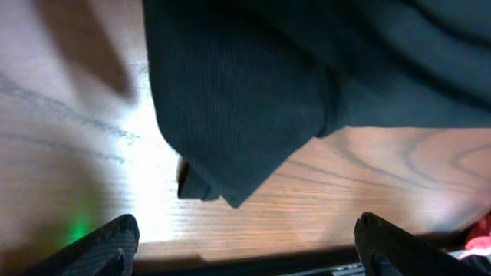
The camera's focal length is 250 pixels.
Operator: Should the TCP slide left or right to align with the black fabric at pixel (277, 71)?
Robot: Right.
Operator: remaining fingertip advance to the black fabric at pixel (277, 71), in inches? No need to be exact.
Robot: 2 in.
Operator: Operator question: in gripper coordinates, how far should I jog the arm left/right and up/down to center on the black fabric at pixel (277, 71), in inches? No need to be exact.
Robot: 1 in to the right, then 2 in up.
